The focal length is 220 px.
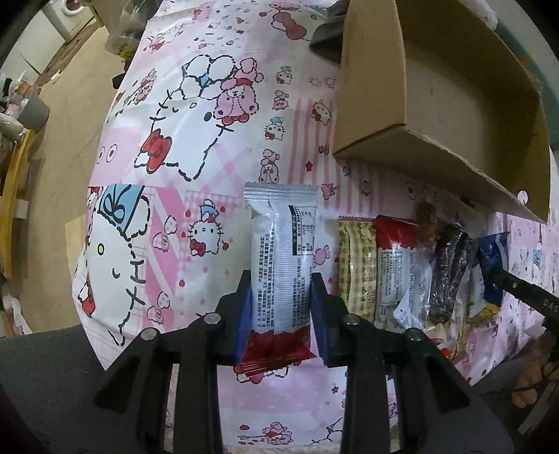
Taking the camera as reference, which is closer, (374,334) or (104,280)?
(374,334)

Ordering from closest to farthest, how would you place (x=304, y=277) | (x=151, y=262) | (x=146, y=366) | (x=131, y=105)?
(x=146, y=366), (x=304, y=277), (x=151, y=262), (x=131, y=105)

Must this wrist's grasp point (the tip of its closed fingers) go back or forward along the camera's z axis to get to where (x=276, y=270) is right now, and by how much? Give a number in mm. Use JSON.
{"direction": "back", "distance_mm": 27}

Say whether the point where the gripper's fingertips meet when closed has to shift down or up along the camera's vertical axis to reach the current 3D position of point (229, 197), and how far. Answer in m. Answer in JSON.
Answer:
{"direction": "up", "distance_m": 0.053}

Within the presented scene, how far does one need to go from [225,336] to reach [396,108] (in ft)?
0.380

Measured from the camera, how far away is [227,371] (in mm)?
128

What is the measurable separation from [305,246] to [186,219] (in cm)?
8.6

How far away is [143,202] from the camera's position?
0.452 feet

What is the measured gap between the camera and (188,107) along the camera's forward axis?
0.500 ft

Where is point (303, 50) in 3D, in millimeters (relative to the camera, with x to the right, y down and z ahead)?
(24, -186, 174)

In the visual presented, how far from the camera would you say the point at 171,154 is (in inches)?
5.63

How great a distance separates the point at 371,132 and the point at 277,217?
66 millimetres

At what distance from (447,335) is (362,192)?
0.155 m

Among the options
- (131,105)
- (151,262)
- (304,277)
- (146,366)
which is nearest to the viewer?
(146,366)

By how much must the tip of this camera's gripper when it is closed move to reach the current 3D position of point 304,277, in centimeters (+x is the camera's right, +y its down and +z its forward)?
(1.2, -0.7, -2.3)

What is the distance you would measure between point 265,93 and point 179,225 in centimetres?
13.1

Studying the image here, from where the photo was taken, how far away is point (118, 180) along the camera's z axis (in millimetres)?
140

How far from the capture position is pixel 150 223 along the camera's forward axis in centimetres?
13.8

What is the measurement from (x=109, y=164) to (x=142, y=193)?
2.48 inches

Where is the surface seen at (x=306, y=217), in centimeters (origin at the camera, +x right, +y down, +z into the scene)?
(1.4, -0.4, 11.3)

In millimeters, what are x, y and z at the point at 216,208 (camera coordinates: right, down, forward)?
(-45, -11, 144)

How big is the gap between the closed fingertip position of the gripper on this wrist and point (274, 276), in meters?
0.029

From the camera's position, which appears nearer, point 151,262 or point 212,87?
point 151,262

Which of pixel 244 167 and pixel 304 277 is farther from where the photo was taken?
pixel 244 167

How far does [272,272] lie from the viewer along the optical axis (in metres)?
0.103

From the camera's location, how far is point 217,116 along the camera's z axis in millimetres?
154

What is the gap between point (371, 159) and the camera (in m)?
0.146
